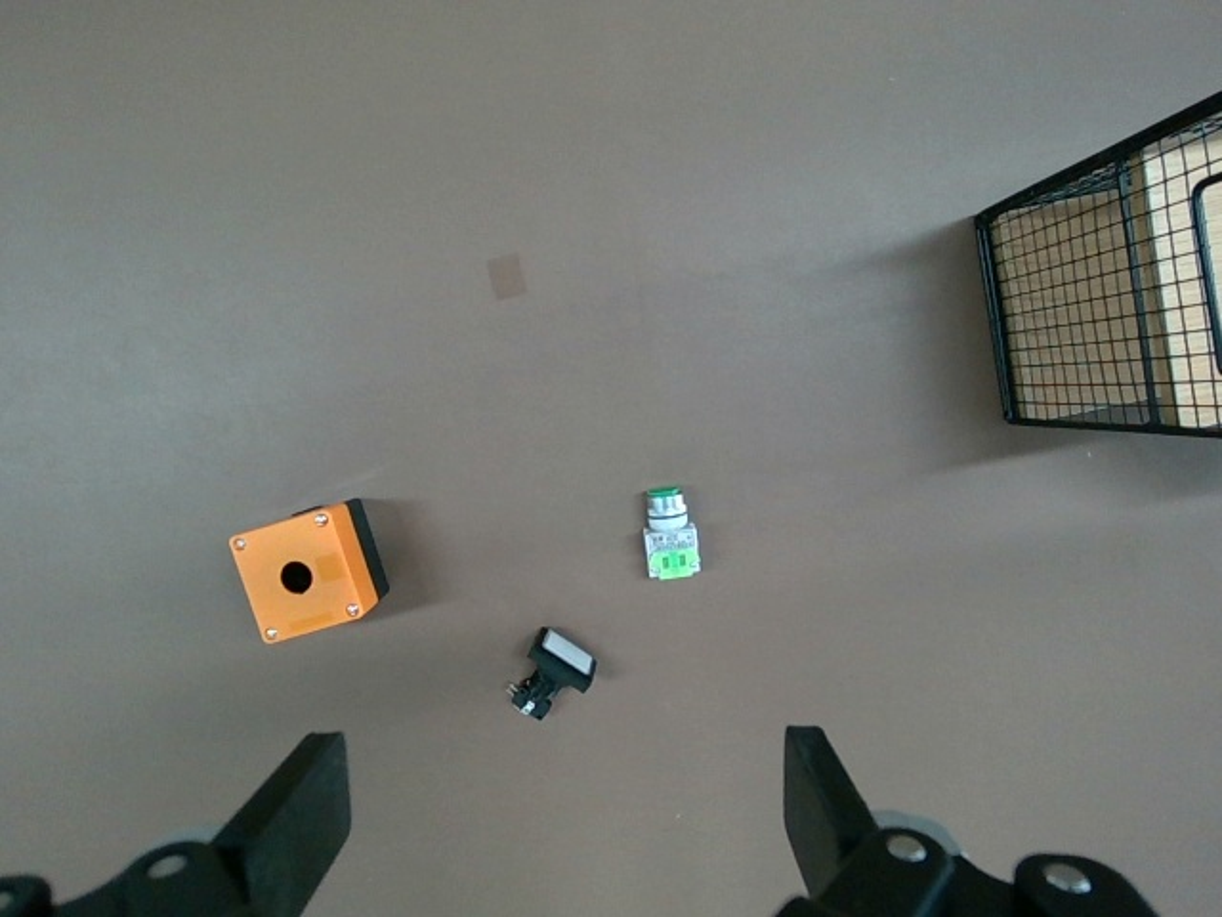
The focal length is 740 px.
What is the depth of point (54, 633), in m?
0.556
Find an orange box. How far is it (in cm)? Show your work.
Position in the image: (312, 572)
Edge pixels: (293, 517), (330, 625)
Size in the image = √((330 − 293)² + (625 − 517)²) = 114 px
Real size ≈ 7.7 cm
Distance from the camera = focal length × real size / size in the image = 740 × 7.7 / 114 = 50.0 cm
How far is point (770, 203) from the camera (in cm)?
53.4
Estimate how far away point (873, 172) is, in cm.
53.3
